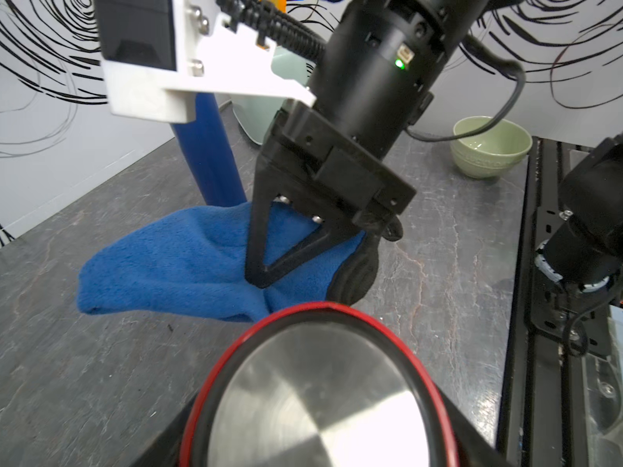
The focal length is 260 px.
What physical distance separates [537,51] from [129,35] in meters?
0.602

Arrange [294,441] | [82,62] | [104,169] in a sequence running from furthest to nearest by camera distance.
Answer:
[104,169]
[82,62]
[294,441]

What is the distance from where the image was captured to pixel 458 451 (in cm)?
6.2

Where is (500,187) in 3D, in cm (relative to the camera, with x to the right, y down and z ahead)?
(31.8, -7.3, 43.2)

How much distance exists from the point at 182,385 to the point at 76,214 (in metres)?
0.386

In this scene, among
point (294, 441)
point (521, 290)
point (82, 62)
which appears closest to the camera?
point (294, 441)

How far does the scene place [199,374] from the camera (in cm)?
28.5

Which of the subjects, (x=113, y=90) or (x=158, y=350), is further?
(x=158, y=350)

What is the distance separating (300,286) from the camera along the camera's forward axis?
0.159m

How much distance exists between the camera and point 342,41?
4.66 inches

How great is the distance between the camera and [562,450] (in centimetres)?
22.2

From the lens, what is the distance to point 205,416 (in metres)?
0.063

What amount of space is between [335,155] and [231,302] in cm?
9.2

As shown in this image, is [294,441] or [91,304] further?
[91,304]

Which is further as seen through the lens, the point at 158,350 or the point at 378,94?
the point at 158,350

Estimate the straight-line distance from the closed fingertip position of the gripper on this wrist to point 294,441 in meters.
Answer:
0.033

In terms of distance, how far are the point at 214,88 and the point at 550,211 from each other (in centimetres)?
47.4

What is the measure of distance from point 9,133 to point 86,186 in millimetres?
128

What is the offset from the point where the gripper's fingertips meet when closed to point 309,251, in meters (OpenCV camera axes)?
(-0.003, -0.041, 0.061)

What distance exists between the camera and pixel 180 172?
1.740 ft

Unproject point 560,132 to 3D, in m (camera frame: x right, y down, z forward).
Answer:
(0.476, -0.180, 0.489)

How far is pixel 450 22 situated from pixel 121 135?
0.660m

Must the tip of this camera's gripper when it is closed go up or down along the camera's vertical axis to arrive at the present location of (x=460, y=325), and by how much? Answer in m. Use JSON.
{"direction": "down", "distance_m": 0.048}

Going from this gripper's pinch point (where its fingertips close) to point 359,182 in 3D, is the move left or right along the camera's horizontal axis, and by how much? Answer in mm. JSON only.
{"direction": "right", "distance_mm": 18}

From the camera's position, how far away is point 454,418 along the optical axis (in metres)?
0.068

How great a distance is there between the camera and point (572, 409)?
23.7 cm

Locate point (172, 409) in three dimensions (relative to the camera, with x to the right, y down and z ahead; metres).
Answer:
(-0.140, 0.167, 0.266)
